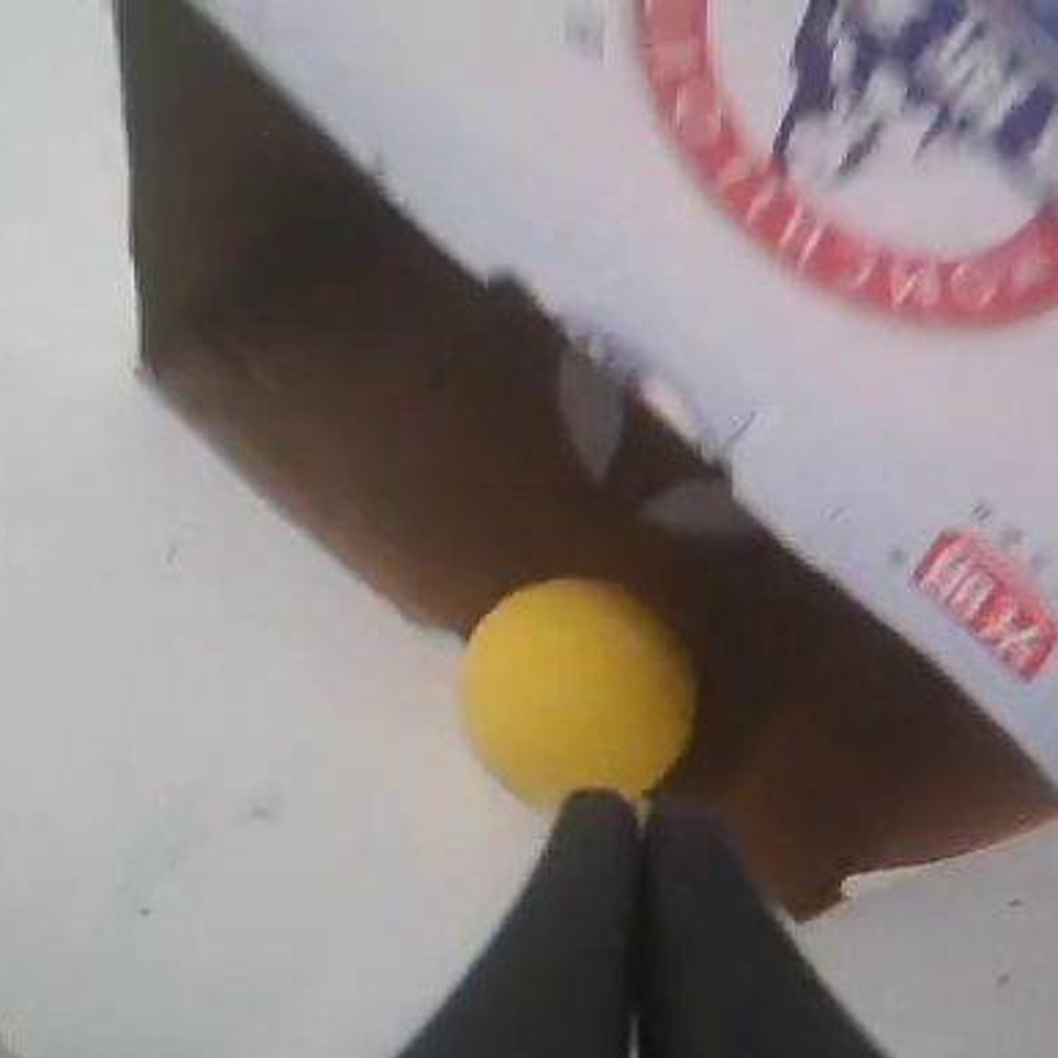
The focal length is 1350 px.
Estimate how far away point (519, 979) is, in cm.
9.4
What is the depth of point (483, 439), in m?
0.40
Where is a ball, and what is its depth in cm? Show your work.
Position in the image: (574, 692)
Opposite edges: (462, 701), (691, 679)
Size in pixels = sqrt((691 - 462)^2 + (701 - 679)^2) = 230 px
True size: about 5.7 cm
Depth = focal length * true size / size in pixels = 1350 * 5.7 / 230 = 33.5 cm
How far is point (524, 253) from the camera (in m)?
0.26
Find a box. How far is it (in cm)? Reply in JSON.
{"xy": [872, 330], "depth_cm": 28.0}
